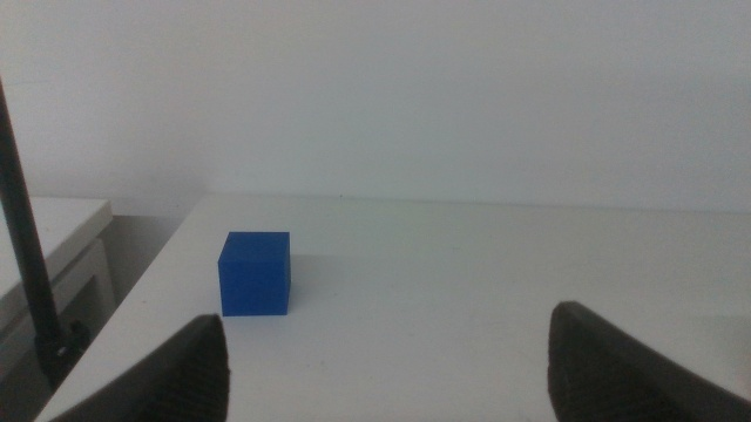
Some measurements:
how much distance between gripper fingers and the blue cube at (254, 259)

Something like 317 mm.

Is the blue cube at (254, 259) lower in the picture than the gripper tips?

No.

